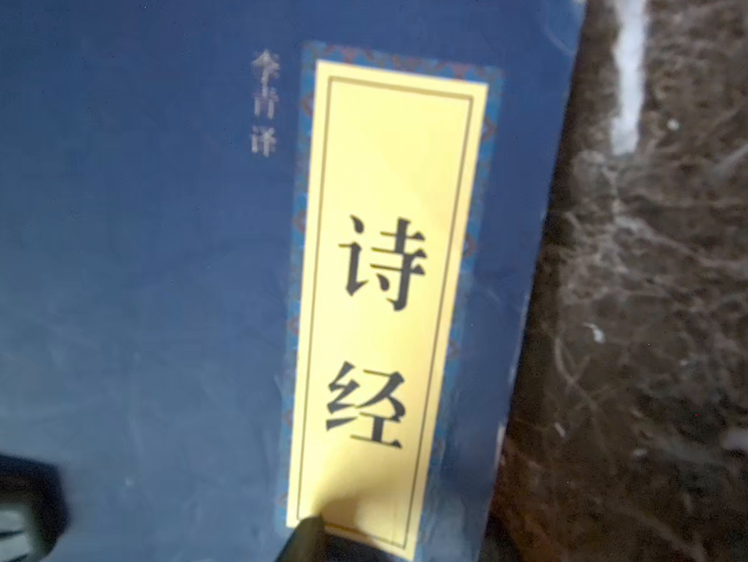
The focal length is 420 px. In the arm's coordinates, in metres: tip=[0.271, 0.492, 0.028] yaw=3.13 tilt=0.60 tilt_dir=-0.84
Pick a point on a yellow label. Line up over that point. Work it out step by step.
Yellow label: pixel (386, 301)
Where the gripper would land: (390, 539)
Gap right in the picture ≈ 0.003 m
Gap up in the picture ≈ 0.050 m
Picture right, in the arm's axes = (cos(yaw), sin(yaw)) = (cos(3.13), sin(3.13)) = (-1.000, 0.012)
Picture up, in the arm's axes = (-sin(yaw), cos(yaw)) = (-0.012, -1.000)
Move = gap right × picture right + gap up × picture up = 0.003 × (-1.000, 0.012) + 0.050 × (-0.012, -1.000) = (-0.004, -0.050) m
Goal = tip + move = (0.271, 0.492) + (-0.004, -0.050) = (0.267, 0.442) m
Distance to move = √((-0.004)² + (-0.050)²) = 0.050 m
Lined up to begin with (within 0.02 m)? 0.050 ≥ 0.02, so no
